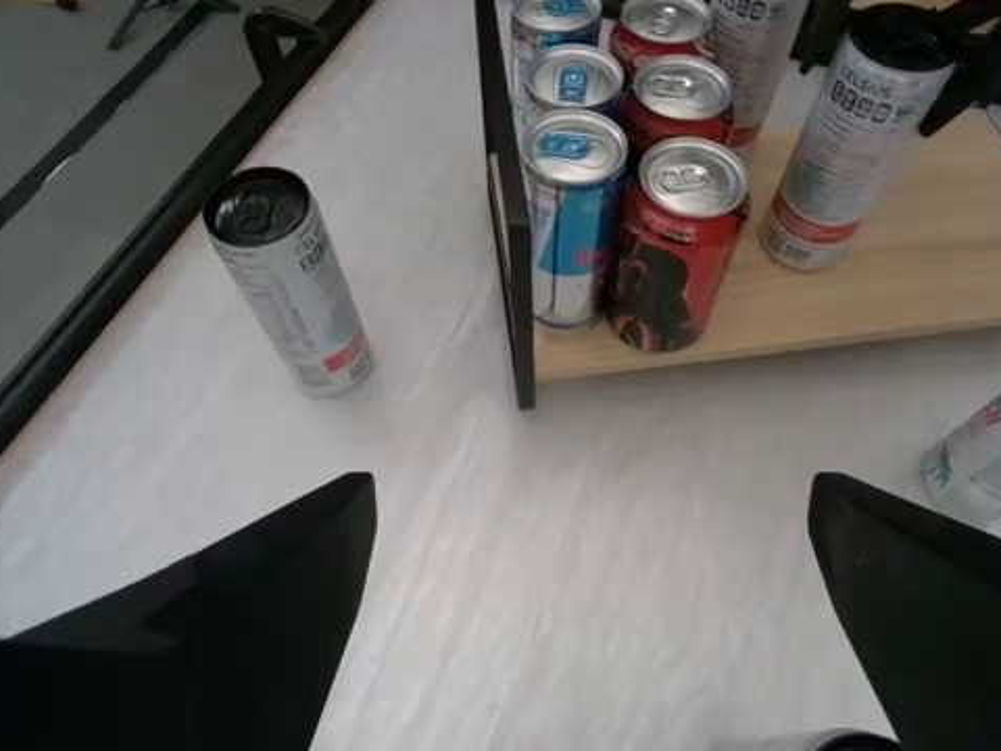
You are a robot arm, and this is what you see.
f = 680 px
The width across the canned beverage near <261, 211> works out to 5 centimetres.
The distance between the lens and the Coke can near <660, 38> is 39 centimetres.
